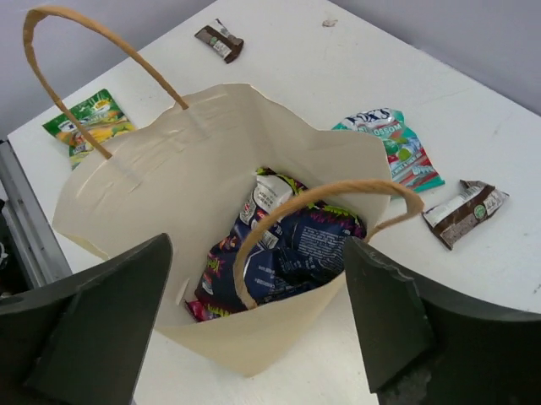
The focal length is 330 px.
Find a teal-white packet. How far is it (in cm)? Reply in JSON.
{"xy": [393, 148], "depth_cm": 48.7}
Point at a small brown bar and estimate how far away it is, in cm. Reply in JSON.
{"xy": [465, 211], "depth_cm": 42.2}
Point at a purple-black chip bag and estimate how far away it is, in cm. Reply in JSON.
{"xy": [296, 245], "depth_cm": 34.9}
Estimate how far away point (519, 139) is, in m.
0.488
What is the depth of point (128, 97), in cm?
66.7
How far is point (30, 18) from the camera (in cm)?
17.7
